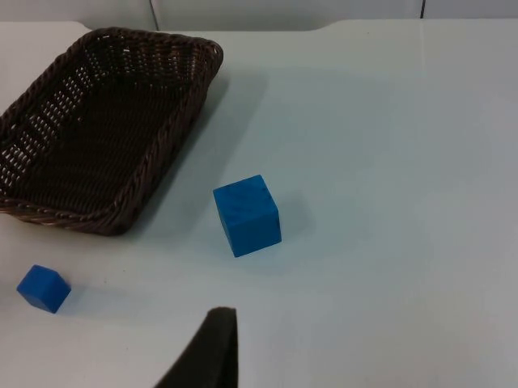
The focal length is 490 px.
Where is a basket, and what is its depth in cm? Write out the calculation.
Position in the image: (174, 133)
Edge pixels: (25, 91), (175, 156)
Span in the image = √((175 - 25)² + (156 - 91)²) = 163 px
Actual span ≈ 18.5 cm
Distance from the camera = focal length × actual span / span in the image = 490 × 18.5 / 163 = 55.6 cm
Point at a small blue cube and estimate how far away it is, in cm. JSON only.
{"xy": [44, 288], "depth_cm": 43.7}
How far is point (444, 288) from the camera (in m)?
0.43
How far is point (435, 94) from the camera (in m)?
0.60
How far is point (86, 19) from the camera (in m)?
0.79
